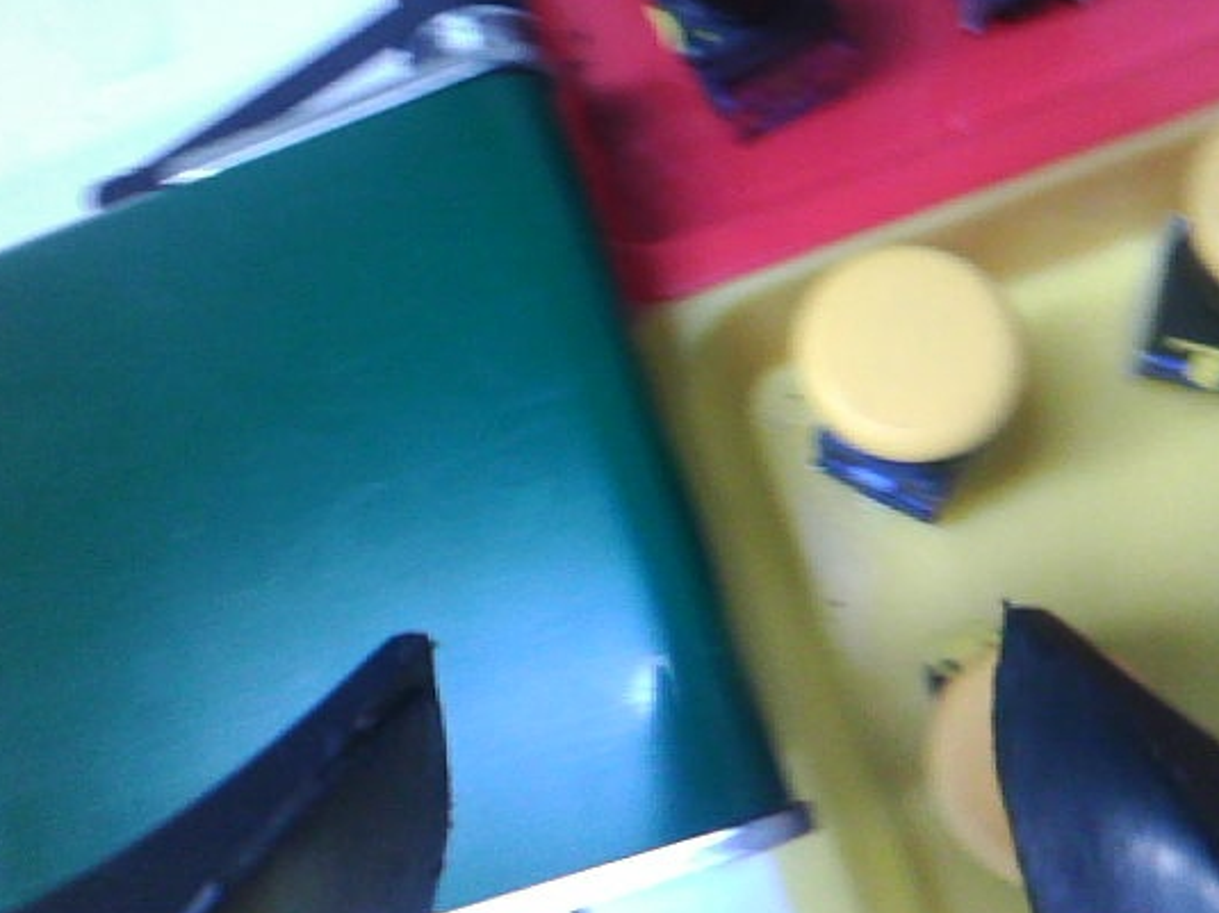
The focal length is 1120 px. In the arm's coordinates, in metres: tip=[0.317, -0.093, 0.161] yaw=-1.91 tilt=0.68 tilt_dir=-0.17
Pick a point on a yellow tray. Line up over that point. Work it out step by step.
Yellow tray: at (1115, 513)
Where the gripper would land: (814, 735)
Error right in the image ≈ 0.069 m
Error up in the image ≈ 0.047 m
Image right, in the arm's axes = (cos(yaw), sin(yaw)) = (cos(-1.91), sin(-1.91)) = (-0.333, -0.943)
Image up, in the arm's axes = (-sin(yaw), cos(yaw)) = (0.943, -0.333)
Move = error right × image right + error up × image up = 0.069 × (-0.333, -0.943) + 0.047 × (0.943, -0.333) = (0.021, -0.081) m
New position = tip + move = (0.317, -0.093) + (0.021, -0.081) = (0.338, -0.174) m
Length of the move = √(0.021² + (-0.081)²) = 0.084 m
Already lined up (within 0.02 m)? 0.084 ≥ 0.02, so no
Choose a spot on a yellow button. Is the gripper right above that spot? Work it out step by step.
Yellow button: at (907, 349)
Where the gripper would land: (814, 735)
Error right in the image ≈ 0.023 m
Error up in the image ≈ 0.061 m
Image right, in the arm's axes = (cos(yaw), sin(yaw)) = (cos(-1.91), sin(-1.91)) = (-0.333, -0.943)
Image up, in the arm's axes = (-sin(yaw), cos(yaw)) = (0.943, -0.333)
Move = error right × image right + error up × image up = 0.023 × (-0.333, -0.943) + 0.061 × (0.943, -0.333) = (0.050, -0.042) m
New position = tip + move = (0.317, -0.093) + (0.050, -0.042) = (0.367, -0.135) m
Length of the move = √(0.050² + (-0.042)²) = 0.065 m
Lined up (within 0.02 m)? 0.065 ≥ 0.02, so no
